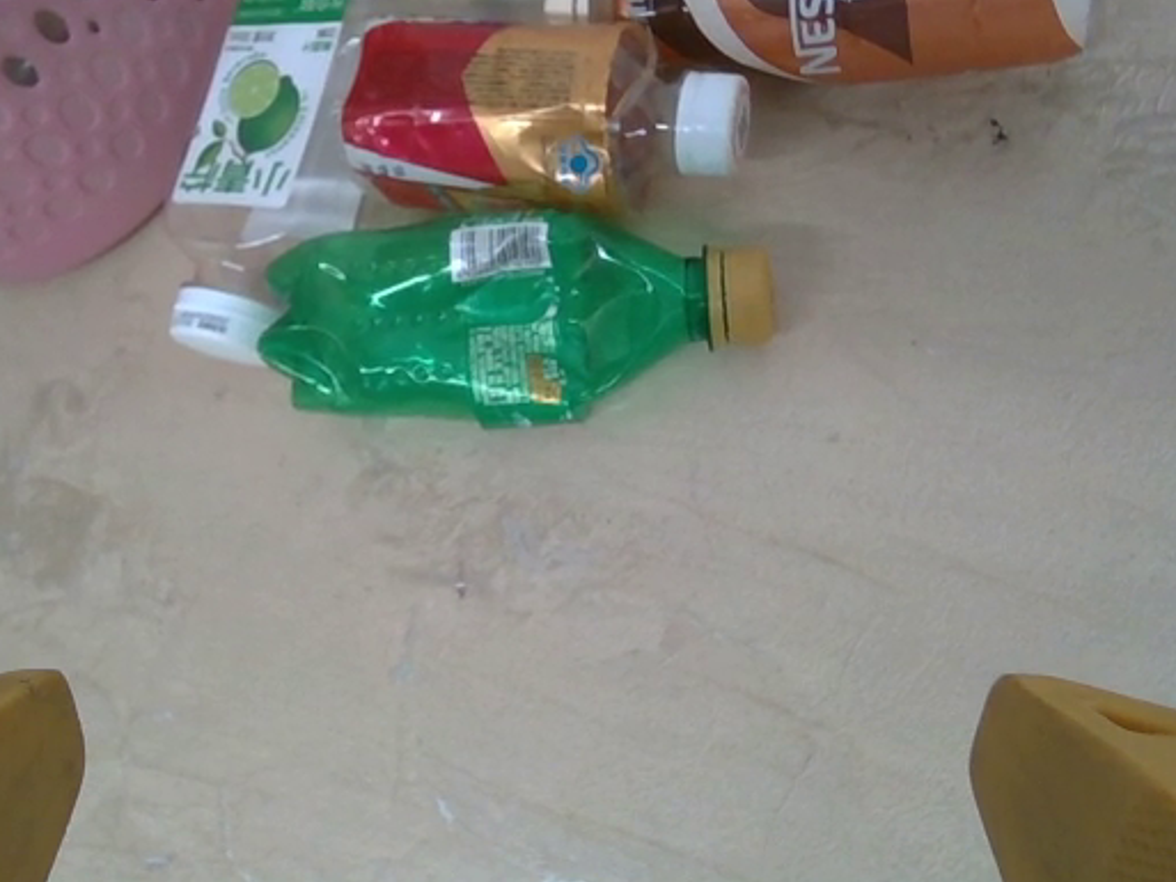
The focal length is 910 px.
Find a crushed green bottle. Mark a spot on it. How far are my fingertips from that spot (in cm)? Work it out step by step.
Where the fingertips would meet: pixel (526, 716), depth ≈ 9.4 cm
Crushed green bottle: pixel (507, 321), depth ≈ 28.2 cm
Ahead = object depth - fingertip depth = 28.2 - 9.4 = 18.8 cm
Right of the fingertips ≈ -0.4 cm
Down from the fingertips ≈ -5.5 cm
Straight-line distance = √(ahead² + right² + down²) = √(18.8² + (-0.4)² + (-5.5)²) = 19.6 cm
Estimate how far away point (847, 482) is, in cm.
26.3
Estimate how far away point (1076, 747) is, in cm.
7.7
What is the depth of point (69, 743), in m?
0.094
